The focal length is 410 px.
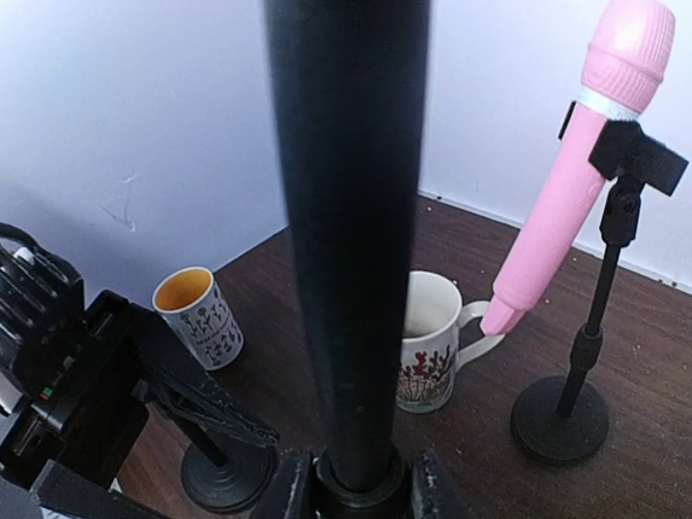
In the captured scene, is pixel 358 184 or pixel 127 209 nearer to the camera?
pixel 358 184

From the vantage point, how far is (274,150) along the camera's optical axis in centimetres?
79.5

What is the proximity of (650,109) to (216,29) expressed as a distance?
0.699 m

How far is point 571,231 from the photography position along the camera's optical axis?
0.209 m

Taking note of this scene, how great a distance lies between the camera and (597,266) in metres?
0.543

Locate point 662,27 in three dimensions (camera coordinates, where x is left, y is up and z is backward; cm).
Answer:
(-15.3, 11.2, -13.4)

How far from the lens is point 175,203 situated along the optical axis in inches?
27.41

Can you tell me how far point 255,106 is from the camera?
73.3 centimetres

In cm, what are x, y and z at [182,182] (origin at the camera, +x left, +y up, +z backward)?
(29.4, 13.6, -69.1)

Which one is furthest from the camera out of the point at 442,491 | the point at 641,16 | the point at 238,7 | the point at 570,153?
the point at 238,7

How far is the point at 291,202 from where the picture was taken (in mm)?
35

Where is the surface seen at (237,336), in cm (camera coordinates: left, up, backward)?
(14.8, -10.5, -54.0)

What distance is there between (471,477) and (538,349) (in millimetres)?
185

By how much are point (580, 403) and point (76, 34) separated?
32.90 inches

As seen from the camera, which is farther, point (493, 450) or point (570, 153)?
point (493, 450)

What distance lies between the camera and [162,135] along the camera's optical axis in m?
0.635

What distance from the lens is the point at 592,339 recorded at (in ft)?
0.921

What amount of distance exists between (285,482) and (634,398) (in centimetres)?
45.9

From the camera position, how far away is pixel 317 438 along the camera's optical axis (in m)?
0.426

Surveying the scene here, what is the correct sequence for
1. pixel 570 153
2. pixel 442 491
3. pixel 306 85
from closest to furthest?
pixel 306 85 → pixel 442 491 → pixel 570 153

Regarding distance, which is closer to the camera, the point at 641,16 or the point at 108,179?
the point at 641,16

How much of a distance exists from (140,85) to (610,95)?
0.661 meters

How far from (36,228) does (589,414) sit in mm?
805
